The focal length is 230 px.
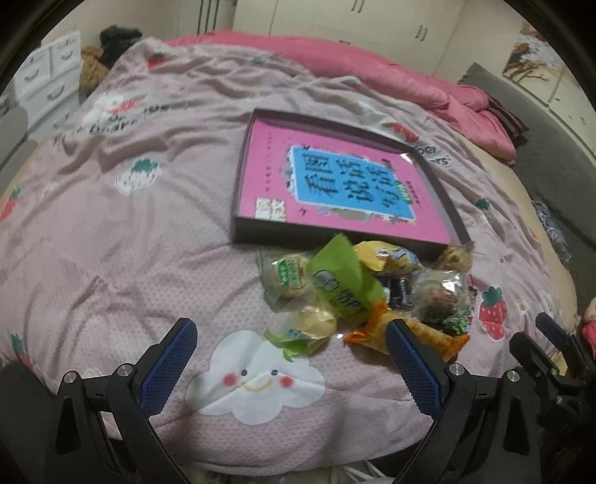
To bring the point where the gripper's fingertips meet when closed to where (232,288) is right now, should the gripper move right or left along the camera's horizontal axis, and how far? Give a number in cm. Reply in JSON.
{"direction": "left", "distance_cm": 4.8}

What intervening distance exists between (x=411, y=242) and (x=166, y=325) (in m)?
0.237

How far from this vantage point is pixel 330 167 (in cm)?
29.3

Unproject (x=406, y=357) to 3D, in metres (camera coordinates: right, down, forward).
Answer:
(0.050, 0.045, 0.085)

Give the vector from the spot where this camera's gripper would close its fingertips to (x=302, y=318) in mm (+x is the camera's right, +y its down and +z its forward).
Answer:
(7, 11, 30)

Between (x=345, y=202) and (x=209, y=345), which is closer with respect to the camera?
(x=209, y=345)

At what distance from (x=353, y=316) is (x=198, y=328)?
119 millimetres

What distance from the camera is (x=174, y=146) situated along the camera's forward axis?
9.85 inches

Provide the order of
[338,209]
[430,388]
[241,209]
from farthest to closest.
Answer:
[338,209]
[241,209]
[430,388]

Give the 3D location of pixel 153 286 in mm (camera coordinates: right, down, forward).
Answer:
(-111, 24, 157)

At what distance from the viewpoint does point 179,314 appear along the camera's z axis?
0.505ft

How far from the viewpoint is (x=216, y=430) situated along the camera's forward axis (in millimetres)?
124

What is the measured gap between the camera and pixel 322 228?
193 millimetres

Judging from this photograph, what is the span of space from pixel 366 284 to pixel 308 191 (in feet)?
0.462

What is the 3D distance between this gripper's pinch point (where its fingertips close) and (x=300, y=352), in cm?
5.4

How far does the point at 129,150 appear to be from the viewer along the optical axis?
22.4cm

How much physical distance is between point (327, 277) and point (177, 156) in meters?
0.246

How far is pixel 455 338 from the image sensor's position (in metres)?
0.157

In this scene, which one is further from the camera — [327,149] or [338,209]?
[327,149]

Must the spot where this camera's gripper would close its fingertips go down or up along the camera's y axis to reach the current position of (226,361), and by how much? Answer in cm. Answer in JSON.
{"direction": "down", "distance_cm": 4.2}

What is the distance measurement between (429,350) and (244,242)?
0.168m

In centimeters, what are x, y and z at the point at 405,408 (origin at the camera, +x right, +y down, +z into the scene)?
(10.0, 13.8, 15.5)

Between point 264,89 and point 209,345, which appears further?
point 264,89

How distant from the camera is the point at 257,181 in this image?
0.808 feet

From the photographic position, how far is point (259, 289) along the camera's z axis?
0.606ft

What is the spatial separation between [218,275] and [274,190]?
0.115 metres

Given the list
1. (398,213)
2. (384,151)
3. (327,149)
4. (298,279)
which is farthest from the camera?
(384,151)
